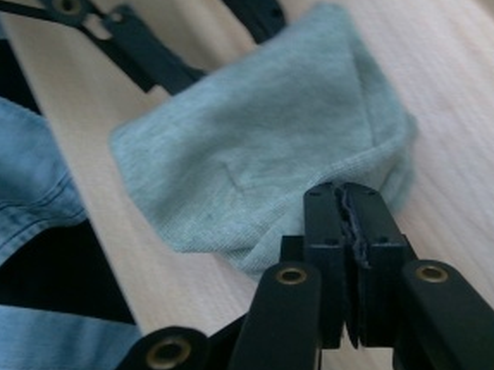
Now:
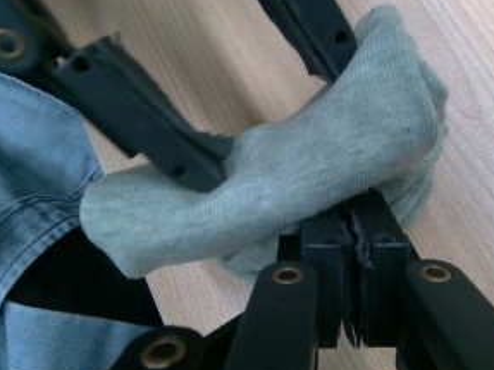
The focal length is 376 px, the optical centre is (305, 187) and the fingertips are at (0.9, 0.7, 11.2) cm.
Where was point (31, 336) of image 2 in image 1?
[3, 333]
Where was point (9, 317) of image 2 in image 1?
out of view
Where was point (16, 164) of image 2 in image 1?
out of view
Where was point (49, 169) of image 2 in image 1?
[17, 176]
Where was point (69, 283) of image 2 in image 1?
[40, 282]
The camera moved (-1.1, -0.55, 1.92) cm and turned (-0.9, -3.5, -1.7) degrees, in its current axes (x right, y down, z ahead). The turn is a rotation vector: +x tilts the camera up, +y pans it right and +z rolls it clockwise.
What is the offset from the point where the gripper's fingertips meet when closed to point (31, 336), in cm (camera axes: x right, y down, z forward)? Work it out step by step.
Match in image 1: (3, 333)
Lens distortion: small
Corrected for the turn = (3, 333) rotated by (0.9, 3.5, 1.7) degrees = (37, 312)
Shift in y = 312 − 336 = -24 px
Pixels from centre = 312 − 187 = 125 px
Depth = (focal length × move down − pixels from centre × move ahead) ÷ shift = (376 × (-0.55) − 125 × 1.92) ÷ (-24) = (-206.8 − 240) ÷ (-24) = -446.8 ÷ (-24) = 18.6 cm
Right of the camera ≈ -13.7 cm
Down from the camera ≈ 7.5 cm
From the fingertips = (right, down, depth) − fingertips = (-13.7, 7.5, 18.6) − (0.9, 0.7, 11.2) = (-14.6, 6.8, 7.4) cm
Between the fingers? no
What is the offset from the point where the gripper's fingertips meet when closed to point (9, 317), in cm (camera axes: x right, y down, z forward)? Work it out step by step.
Match in image 1: out of view, so can't triangulate
Depth ≈ 18.4 cm
Right of the camera ≈ -14.7 cm
Down from the camera ≈ 6.5 cm
From the fingertips = (right, down, depth) − fingertips = (-14.7, 6.5, 18.4) − (0.9, 0.7, 11.2) = (-15.6, 5.8, 7.2) cm
Between the fingers? no
